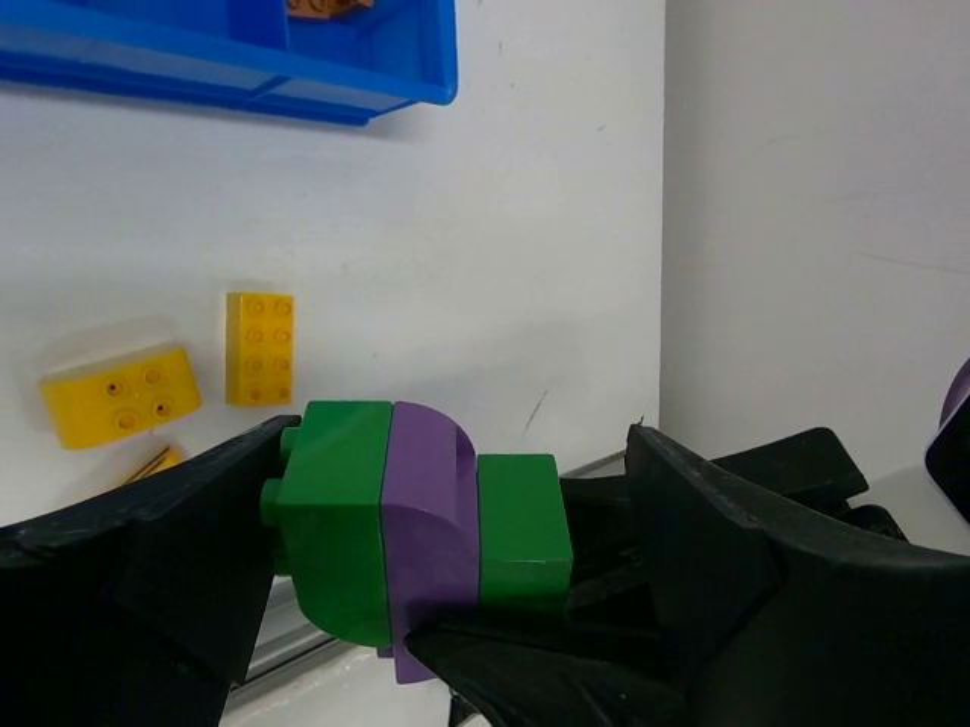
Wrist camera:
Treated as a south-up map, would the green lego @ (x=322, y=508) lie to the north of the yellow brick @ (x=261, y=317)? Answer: yes
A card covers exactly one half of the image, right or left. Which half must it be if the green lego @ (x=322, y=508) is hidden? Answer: left
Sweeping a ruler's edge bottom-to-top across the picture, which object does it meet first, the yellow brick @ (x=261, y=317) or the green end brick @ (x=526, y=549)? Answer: the green end brick
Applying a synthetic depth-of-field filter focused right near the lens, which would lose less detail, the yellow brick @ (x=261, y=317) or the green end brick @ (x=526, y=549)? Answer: the green end brick
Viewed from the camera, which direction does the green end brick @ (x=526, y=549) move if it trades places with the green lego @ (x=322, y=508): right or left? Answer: left
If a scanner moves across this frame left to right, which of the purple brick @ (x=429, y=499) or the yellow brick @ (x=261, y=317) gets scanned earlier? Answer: the yellow brick
